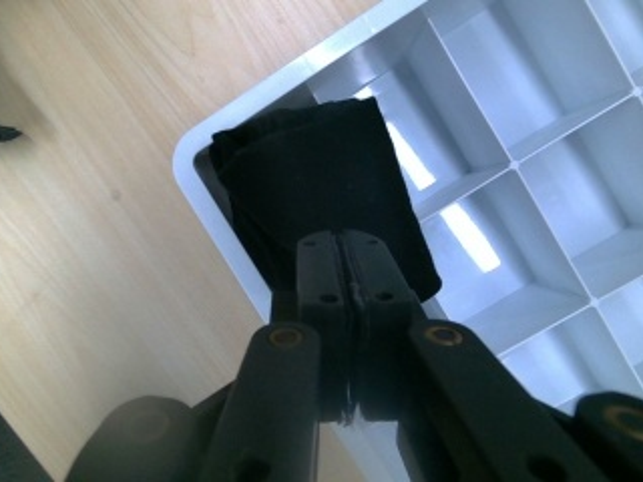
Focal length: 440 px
Range to the spot at pixel (35, 43)? 244mm
Does the spot at pixel (274, 354) lie farther from the camera than the spot at pixel (499, 304)? (yes/no) no
what depth is the spot at pixel (83, 91) at 247mm
depth of the spot at pixel (139, 117) 249mm
how far between the spot at pixel (139, 117) and the spot at pixel (274, 354) 226mm
From where this photo was taken, how far away is the spot at pixel (9, 163)? 253mm
Along the viewing direction, how far away is the spot at pixel (153, 21)? 242mm
